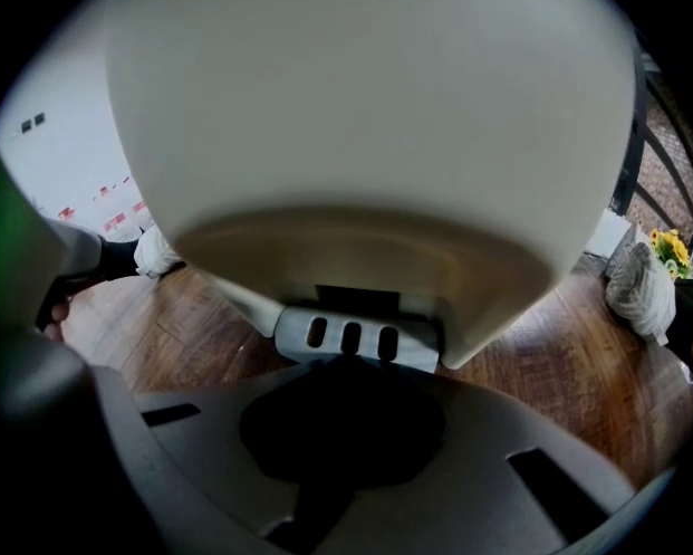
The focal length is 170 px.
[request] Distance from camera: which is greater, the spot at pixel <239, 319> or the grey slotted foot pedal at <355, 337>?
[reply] spot at pixel <239, 319>
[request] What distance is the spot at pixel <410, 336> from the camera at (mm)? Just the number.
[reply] 110
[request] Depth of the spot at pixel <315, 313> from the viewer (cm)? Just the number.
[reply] 11.8
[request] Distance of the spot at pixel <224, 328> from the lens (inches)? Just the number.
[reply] 5.5
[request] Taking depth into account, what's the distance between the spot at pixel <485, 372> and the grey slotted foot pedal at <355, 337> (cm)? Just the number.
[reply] 10.0
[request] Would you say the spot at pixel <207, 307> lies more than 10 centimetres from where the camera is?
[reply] Yes
